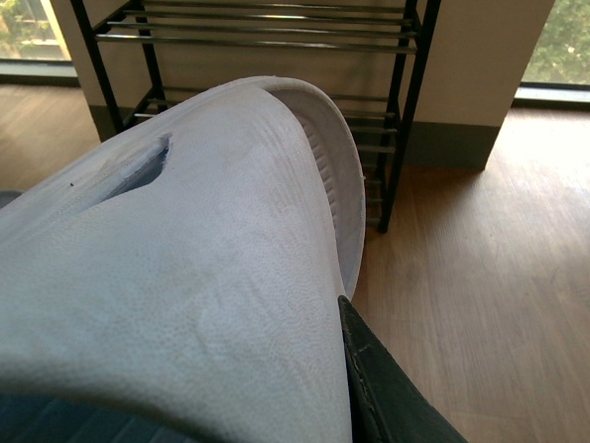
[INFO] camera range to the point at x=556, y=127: 104.3 cm
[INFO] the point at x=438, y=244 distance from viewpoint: 73.9 cm
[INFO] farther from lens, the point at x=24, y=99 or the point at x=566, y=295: The point at x=24, y=99
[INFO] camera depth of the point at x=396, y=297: 65.4 cm
